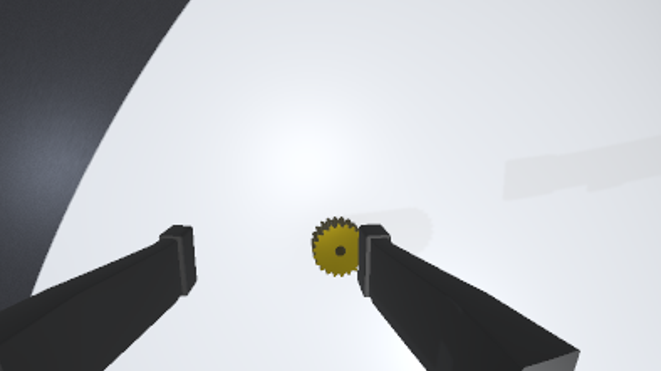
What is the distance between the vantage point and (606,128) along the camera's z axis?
259 millimetres

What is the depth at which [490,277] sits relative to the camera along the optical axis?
0.861ft

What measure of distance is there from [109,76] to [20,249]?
1.974ft

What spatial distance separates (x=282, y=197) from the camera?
0.240 meters

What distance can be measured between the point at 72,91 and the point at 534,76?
1004mm

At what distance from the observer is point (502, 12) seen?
239 mm

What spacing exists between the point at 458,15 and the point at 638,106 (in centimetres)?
20.9

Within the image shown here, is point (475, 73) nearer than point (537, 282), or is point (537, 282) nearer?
point (475, 73)

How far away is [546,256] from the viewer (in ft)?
0.873

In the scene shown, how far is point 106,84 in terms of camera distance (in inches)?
31.17

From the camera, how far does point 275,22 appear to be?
0.226 metres

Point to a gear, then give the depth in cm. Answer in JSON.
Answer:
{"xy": [334, 239], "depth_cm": 22.2}

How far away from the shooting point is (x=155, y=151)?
0.229 m

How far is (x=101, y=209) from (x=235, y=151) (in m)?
0.110

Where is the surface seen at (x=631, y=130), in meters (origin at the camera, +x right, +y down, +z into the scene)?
(0.282, -0.041, 0.263)

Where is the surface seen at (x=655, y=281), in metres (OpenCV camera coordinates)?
(0.356, 0.115, 0.289)
